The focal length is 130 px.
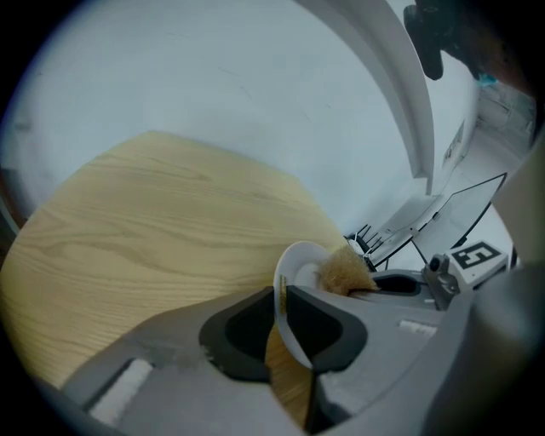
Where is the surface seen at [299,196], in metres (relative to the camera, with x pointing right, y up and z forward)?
(0.072, 0.071, 0.381)

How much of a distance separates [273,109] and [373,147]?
0.57 metres

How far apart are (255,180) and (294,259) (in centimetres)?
23.9

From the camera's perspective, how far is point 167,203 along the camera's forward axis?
0.14 metres

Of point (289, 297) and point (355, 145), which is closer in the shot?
point (289, 297)

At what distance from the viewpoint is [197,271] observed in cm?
10.8

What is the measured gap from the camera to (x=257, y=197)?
259 millimetres

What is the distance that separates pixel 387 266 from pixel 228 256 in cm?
203.7

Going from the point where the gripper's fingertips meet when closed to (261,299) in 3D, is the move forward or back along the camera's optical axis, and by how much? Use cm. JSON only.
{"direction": "back", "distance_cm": 2.6}

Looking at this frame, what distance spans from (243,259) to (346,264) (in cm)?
11.8

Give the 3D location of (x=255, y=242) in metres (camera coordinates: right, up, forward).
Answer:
(-0.027, -0.031, 0.172)

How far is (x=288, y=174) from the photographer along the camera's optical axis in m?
0.51

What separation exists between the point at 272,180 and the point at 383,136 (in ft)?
2.30

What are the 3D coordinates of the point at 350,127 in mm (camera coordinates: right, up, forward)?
(330, 408, 447)

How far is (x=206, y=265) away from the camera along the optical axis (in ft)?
0.39

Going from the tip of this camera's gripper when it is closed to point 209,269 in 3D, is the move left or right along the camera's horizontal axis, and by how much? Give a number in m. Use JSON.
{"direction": "left", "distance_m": 0.074}

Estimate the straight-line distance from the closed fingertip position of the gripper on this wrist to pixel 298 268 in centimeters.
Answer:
3.5

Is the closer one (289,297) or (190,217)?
(289,297)

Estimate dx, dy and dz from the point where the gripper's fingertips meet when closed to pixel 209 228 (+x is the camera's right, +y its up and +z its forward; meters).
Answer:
(-0.091, 0.042, 0.040)

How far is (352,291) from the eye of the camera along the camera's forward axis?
0.410ft

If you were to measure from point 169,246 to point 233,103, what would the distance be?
0.43 meters

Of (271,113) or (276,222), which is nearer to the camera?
(276,222)

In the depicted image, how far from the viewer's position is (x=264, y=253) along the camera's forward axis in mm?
166

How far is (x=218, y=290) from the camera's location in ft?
0.35

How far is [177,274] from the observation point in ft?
0.32

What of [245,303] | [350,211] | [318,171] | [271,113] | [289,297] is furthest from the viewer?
[350,211]

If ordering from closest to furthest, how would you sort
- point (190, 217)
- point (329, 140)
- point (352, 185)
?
1. point (190, 217)
2. point (329, 140)
3. point (352, 185)
